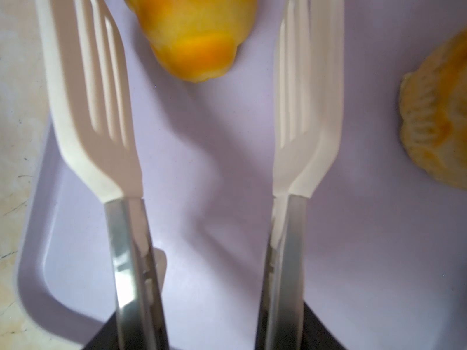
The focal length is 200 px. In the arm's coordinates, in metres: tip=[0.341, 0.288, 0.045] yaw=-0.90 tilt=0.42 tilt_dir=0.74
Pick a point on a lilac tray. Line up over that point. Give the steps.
Lilac tray: at (396, 237)
Going straight down, the gripper lands at: (208, 253)
Gap right in the picture ≈ 0.114 m
Gap up in the picture ≈ 0.010 m
Picture right, in the arm's axes = (cos(yaw), sin(yaw)) = (cos(-0.90), sin(-0.90)) = (0.622, -0.783)
Picture up, in the arm's axes = (-sin(yaw), cos(yaw)) = (0.783, 0.622)
Move = gap right × picture right + gap up × picture up = 0.114 × (0.622, -0.783) + 0.010 × (0.783, 0.622) = (0.079, -0.083) m
New position = tip + move = (0.341, 0.288) + (0.079, -0.083) = (0.420, 0.205) m
Distance to move = √(0.079² + (-0.083)²) = 0.115 m
Already lined up (within 0.02 m)? 0.115 ≥ 0.02, so no
